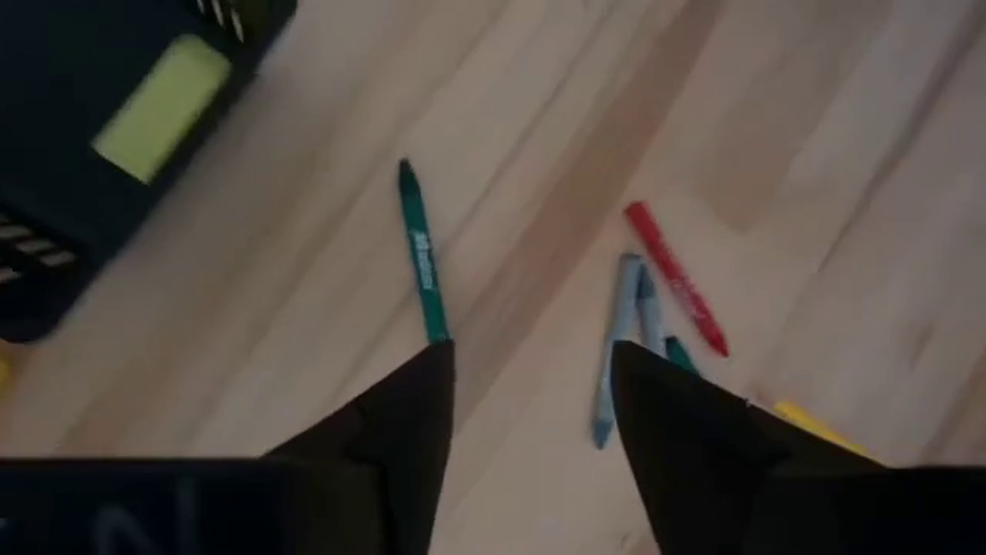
The vertical component of the yellow eraser at pixel <148, 125>'s offset from the gripper axis, in the wrist image, is 4.8 centimetres up.
Projected onto the approach axis, the distance from the fingertips to the yellow eraser at pixel <148, 125> comes to 6.9 centimetres.
To line the gripper up with the yellow eraser at pixel <148, 125>, it needs to move 12.2 centimetres left.
